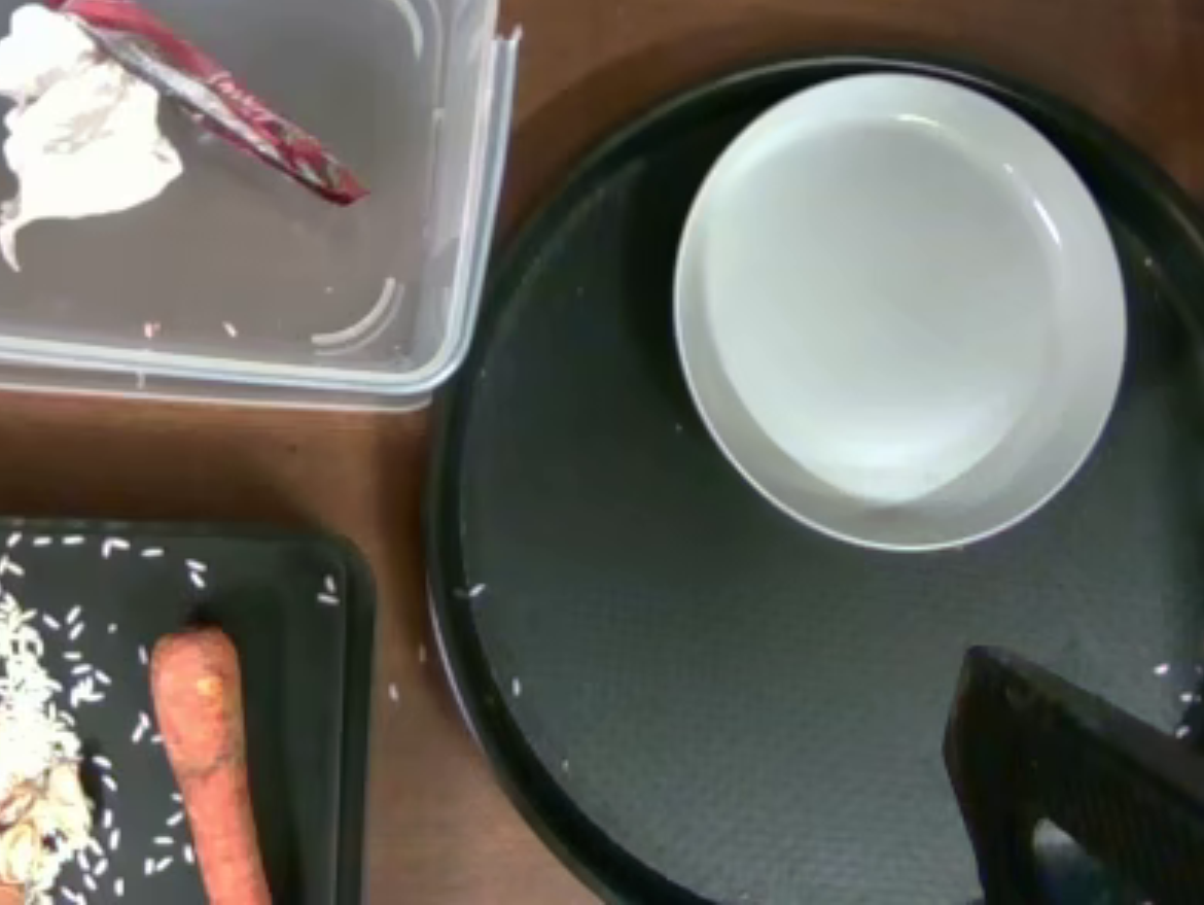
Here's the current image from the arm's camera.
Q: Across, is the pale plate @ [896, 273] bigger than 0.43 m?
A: no
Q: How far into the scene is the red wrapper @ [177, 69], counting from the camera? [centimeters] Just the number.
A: 34.8
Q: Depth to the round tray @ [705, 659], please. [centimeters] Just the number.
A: 38.8
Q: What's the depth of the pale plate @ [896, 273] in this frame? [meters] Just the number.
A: 0.409
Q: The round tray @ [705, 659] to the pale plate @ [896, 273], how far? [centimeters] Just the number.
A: 17.4
